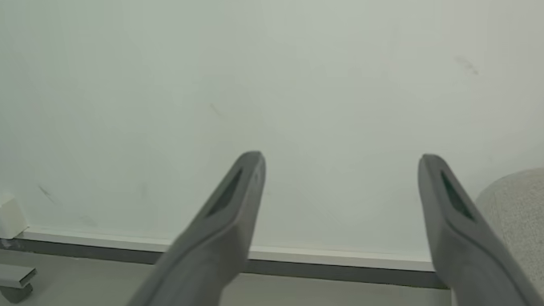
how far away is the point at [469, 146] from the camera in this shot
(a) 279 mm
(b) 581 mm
b
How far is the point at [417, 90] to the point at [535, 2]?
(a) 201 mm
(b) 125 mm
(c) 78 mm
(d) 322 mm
a
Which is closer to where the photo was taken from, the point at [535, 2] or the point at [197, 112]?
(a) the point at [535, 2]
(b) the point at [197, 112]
a
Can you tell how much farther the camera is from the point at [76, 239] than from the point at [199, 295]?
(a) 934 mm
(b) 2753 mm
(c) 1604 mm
a
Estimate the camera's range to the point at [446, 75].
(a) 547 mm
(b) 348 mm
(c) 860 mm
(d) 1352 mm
a
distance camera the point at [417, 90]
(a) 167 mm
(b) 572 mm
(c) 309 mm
b
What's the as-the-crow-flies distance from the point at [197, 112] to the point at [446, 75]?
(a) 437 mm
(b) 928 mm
a
